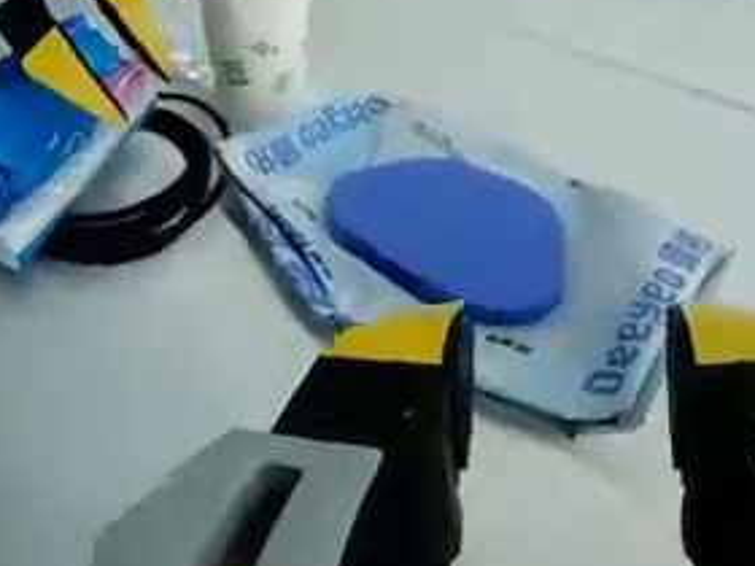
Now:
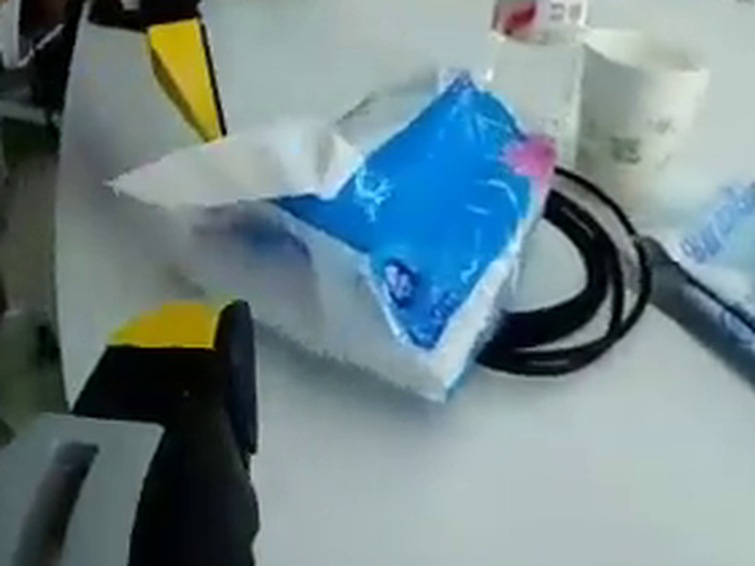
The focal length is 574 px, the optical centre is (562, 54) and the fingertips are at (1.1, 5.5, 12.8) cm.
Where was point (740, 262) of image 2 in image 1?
[314, 171]
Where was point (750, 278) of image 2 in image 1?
[320, 186]
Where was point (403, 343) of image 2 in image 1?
out of view
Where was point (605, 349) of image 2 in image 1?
[170, 238]
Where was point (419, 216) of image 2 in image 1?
[8, 127]
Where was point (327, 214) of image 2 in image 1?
out of view
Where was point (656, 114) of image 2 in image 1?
[254, 38]
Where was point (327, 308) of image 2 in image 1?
out of view
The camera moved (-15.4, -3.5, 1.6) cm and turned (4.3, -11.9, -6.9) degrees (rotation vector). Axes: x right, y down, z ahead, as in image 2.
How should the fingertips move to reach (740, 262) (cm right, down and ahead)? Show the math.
Match in image 1: (314, 171)
Lens distortion: too large to triangulate
Estimated depth ~ 25.0 cm
Right of the camera ~ 8.4 cm
Down from the camera ~ 9.9 cm
From the fingertips = (right, down, depth) - fingertips = (8.4, 9.9, 25.0) - (1.1, 5.5, 12.8) = (7.3, 4.4, 12.2) cm
Is that point where the fingertips would close? no
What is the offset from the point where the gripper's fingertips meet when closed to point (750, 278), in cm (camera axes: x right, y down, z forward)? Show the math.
Match in image 1: (320, 186)
Lens distortion: too large to triangulate
Estimated depth ~ 24.0 cm
Right of the camera ~ 8.7 cm
Down from the camera ~ 10.3 cm
From the fingertips = (right, down, depth) - fingertips = (8.7, 10.3, 24.0) - (1.1, 5.5, 12.8) = (7.6, 4.8, 11.2) cm
Is that point where the fingertips would close? no
